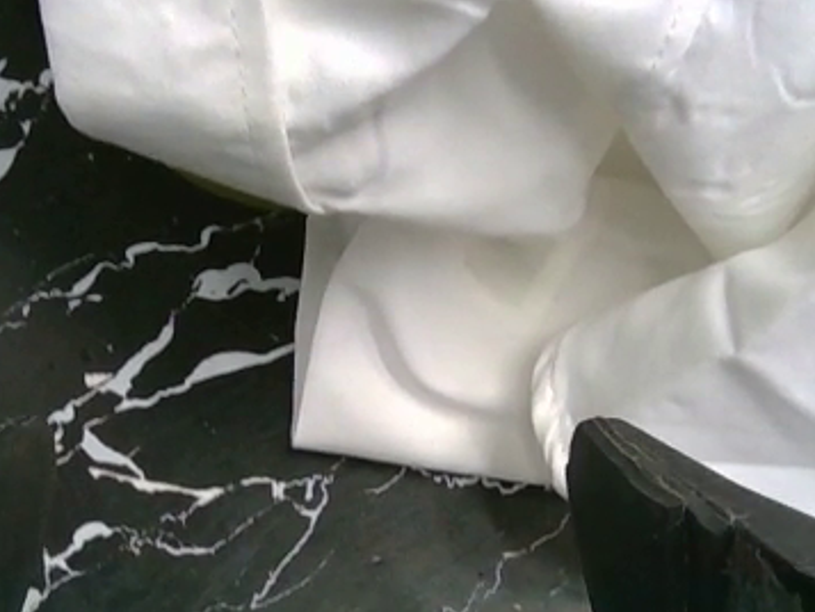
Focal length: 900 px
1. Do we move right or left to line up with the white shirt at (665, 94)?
Right
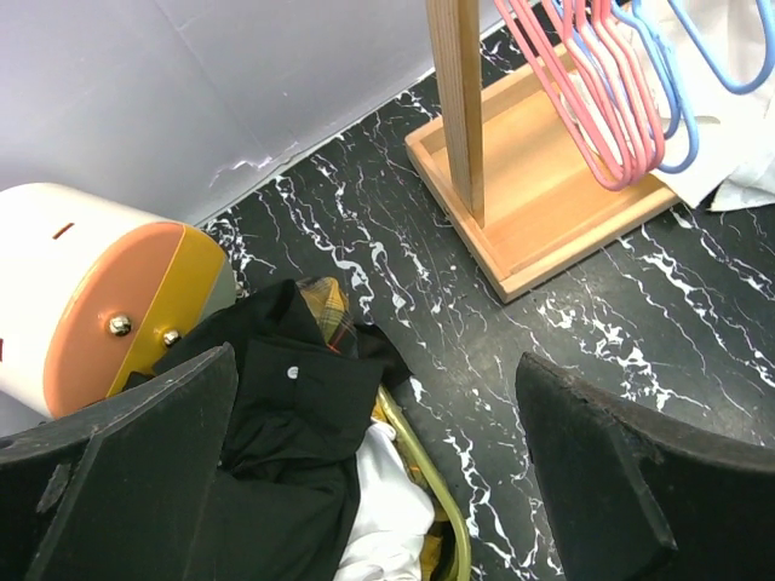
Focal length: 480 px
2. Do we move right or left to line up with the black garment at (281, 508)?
Left
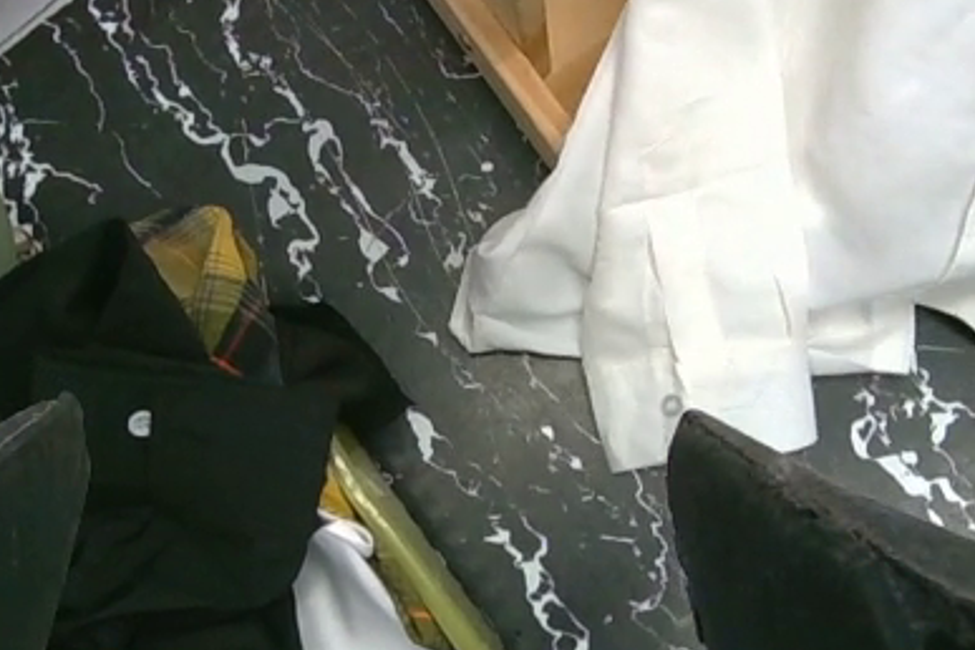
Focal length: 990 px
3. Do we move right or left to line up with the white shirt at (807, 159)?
Right
